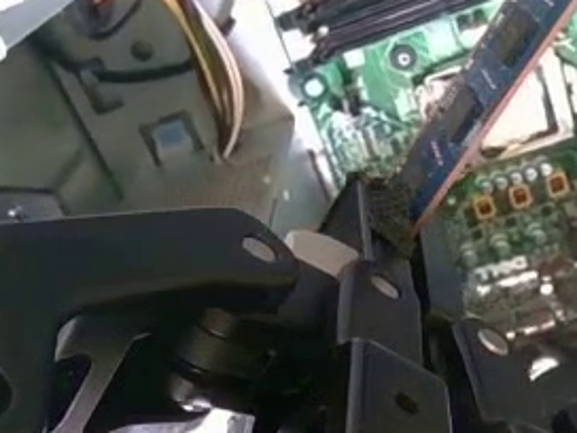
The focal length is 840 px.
the ram at (533, 41) camera distance ... 14.1 centimetres
3D dist the ram at (533, 41) to pixel (414, 92) ... 24.8 centimetres
distance pixel (109, 85) to pixel (162, 228) ... 32.0 centimetres
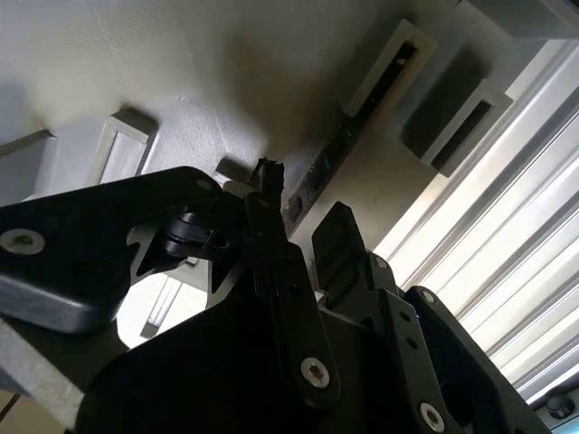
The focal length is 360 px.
the ram at (321, 167) camera distance ... 15.4 centimetres
3D dist the ram at (321, 167) to pixel (213, 42) ... 6.5 centimetres
distance pixel (479, 160) to pixel (451, 207) ... 2.6 centimetres
